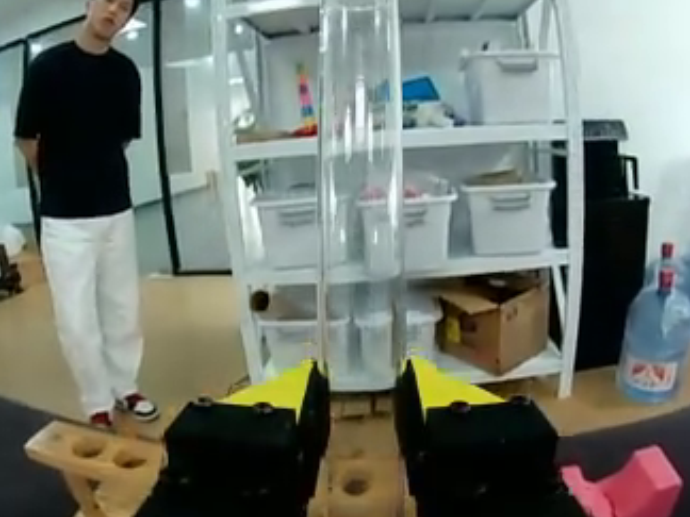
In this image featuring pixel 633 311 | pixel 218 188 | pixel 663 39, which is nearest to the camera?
pixel 633 311

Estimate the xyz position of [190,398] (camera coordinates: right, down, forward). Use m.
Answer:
(-0.667, 0.621, 1.809)

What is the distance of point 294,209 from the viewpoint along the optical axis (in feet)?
4.627

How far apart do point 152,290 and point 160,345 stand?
1061 mm

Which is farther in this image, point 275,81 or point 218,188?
point 218,188

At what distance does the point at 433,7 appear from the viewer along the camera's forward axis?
142.1cm

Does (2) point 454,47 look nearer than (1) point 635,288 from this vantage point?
No

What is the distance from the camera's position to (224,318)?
2660mm

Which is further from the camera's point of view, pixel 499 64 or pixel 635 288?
pixel 635 288

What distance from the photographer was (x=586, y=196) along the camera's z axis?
154.1 centimetres

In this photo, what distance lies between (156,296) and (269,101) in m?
1.938

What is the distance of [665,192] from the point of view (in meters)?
1.671

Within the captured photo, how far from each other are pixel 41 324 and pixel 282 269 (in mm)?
2226

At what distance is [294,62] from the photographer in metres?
1.706

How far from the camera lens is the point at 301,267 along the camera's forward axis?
58.49 inches

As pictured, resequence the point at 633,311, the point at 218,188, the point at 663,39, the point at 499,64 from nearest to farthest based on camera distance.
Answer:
the point at 499,64
the point at 633,311
the point at 663,39
the point at 218,188

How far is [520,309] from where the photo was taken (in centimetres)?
143.7

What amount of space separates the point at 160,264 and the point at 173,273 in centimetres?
16.1

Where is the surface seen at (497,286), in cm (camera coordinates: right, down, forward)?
(53.8, 10.7, 154.1)

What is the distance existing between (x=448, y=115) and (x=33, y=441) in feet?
4.697

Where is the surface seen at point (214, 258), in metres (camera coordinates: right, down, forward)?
(-1.065, 0.016, 3.568)

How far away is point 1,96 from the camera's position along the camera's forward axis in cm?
357.0

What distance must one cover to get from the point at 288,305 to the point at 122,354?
73.3 cm
